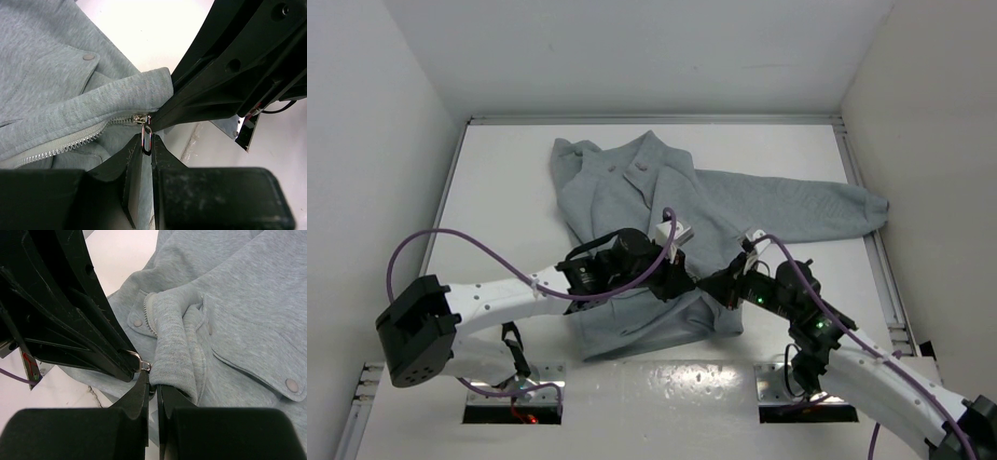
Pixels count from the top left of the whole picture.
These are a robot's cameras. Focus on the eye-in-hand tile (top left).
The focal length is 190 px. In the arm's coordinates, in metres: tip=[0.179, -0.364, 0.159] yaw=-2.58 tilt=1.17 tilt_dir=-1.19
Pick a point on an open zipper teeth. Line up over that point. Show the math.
Open zipper teeth: at (67, 146)
Spot straight below the gripper: (146, 138)
Offset right in the picture ≈ -0.057 m
Offset up in the picture ≈ -0.009 m
Picture right, in the arm's axes = (cos(yaw), sin(yaw)) = (cos(-2.58), sin(-2.58)) = (-0.846, -0.533)
Picture up, in the arm's axes = (-sin(yaw), cos(yaw)) = (0.533, -0.846)
Move = offset right · picture right + offset up · picture up = -0.057 · (-0.846, -0.533) + (-0.009) · (0.533, -0.846) = (0.043, 0.038) m
Goal = tip + move = (0.179, -0.364) + (0.043, 0.038) = (0.222, -0.326) m
Length of the move = √(0.043² + 0.038²) = 0.057 m
Lined up before the move (within 0.02 m)? 0.057 ≥ 0.02, so no
